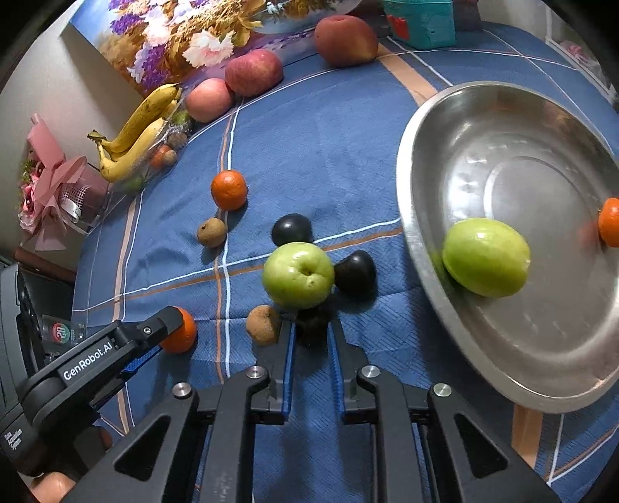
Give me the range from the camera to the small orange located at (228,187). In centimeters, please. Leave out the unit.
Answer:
17.6
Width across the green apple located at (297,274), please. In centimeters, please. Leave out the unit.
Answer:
3.7
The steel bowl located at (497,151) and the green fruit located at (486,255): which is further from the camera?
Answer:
steel bowl
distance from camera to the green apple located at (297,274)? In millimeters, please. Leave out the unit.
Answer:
113
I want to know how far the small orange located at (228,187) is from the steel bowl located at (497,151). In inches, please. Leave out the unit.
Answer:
8.5
